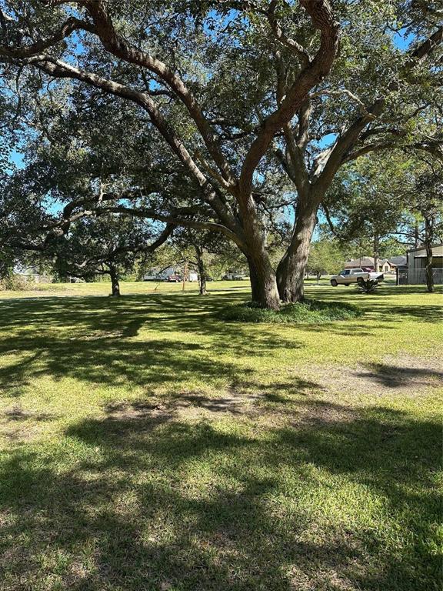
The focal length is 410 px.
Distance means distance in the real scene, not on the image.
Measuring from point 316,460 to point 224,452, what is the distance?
0.70m

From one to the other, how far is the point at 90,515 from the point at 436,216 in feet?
83.6

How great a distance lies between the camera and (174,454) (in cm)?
319

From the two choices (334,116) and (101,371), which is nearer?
(101,371)

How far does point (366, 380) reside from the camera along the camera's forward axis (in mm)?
5238

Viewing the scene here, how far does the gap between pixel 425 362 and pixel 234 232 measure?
21.8ft

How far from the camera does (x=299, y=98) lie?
6801mm

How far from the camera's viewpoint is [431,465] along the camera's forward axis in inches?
116

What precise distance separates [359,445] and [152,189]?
1062 centimetres

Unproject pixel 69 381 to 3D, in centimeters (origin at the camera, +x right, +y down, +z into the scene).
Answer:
(-205, 116, 547)

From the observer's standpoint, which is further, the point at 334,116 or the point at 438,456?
the point at 334,116

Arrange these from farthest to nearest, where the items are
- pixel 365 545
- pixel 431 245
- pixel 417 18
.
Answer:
pixel 431 245 > pixel 417 18 > pixel 365 545

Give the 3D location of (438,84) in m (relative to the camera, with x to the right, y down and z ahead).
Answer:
(4.50, -4.39, 8.45)

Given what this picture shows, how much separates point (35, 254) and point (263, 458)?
10.8 metres

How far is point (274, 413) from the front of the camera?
4059 millimetres

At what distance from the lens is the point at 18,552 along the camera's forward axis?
214 centimetres

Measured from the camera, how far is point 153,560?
206 cm

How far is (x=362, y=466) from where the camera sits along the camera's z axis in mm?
2934

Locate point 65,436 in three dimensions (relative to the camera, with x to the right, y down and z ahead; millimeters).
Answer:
(-1377, 1248, 3590)

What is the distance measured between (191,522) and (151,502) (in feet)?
1.11

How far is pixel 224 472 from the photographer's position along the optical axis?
2.89 meters

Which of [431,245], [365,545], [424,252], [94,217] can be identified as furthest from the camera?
[424,252]
